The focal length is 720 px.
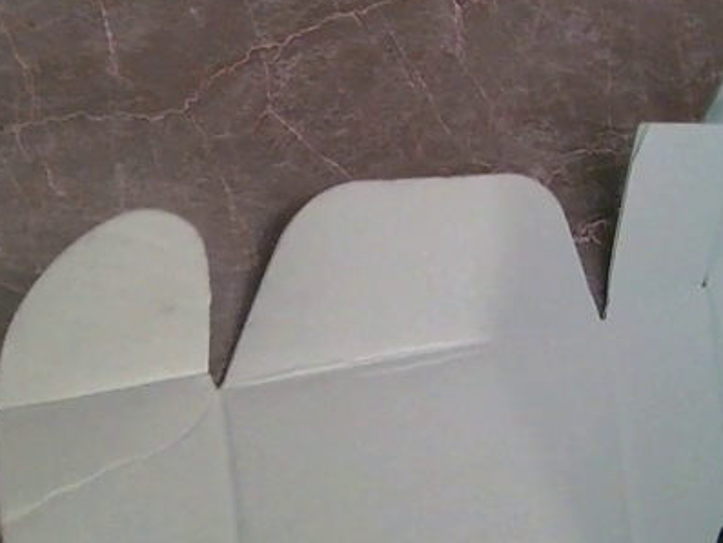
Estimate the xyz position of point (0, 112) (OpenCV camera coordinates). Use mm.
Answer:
(-62, -27, 122)

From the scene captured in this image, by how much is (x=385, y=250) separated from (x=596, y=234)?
6.3 centimetres

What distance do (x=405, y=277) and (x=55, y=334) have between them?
0.071 m

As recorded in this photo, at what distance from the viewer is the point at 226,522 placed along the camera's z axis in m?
0.134

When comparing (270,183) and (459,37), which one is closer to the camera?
(270,183)

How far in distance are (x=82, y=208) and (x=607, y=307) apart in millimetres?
127

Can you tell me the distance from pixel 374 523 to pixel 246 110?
0.088m

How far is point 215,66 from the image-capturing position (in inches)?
5.54

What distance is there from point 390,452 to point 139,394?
0.176ft

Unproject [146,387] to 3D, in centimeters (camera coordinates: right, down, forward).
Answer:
(-3.9, 2.1, 13.0)

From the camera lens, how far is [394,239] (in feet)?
0.506

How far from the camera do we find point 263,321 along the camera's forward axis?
0.140 metres

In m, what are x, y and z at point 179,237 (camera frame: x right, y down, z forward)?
(-0.034, -0.006, 0.135)

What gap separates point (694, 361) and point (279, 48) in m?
0.135

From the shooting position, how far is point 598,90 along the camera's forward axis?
188 millimetres

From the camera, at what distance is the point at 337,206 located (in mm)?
150

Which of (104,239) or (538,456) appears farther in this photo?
(538,456)

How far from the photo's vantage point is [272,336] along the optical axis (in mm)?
141

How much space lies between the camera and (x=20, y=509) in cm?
11.9

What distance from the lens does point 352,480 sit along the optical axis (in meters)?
0.146
